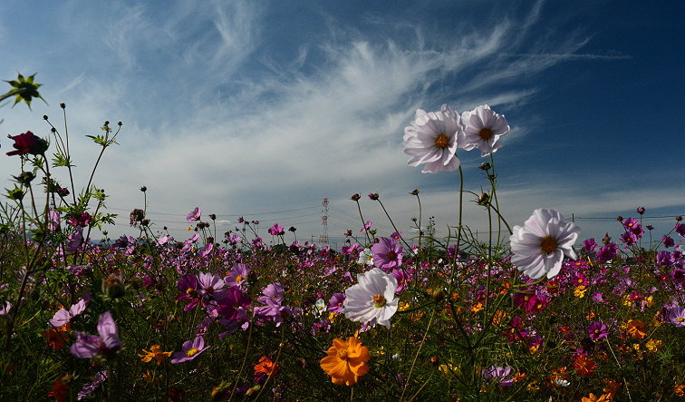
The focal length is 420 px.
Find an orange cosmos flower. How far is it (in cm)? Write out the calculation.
Pixel: (346, 361)
Edges: (331, 379), (361, 342)
Span in the image = √((361 − 331)² + (379 − 342)²) = 48 px
Actual span ≈ 6.2 cm
Depth = focal length × actual span / span in the image = 420 × 6.2 / 48 = 54.2 cm
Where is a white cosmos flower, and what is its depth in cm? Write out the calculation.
Pixel: (543, 243)
Edges: (520, 269), (563, 216)
Span in the image = √((563 − 520)² + (269 − 216)²) = 68 px
Actual span ≈ 8.4 cm
Depth = focal length × actual span / span in the image = 420 × 8.4 / 68 = 51.9 cm
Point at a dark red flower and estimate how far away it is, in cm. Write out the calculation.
Pixel: (27, 144)
Edges: (13, 144), (47, 145)
Span in the image = √((47 − 13)² + (145 − 144)²) = 34 px
Actual span ≈ 5.0 cm
Depth = focal length × actual span / span in the image = 420 × 5.0 / 34 = 61.8 cm
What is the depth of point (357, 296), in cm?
59.3
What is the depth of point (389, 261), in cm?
79.8
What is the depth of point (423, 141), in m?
0.591
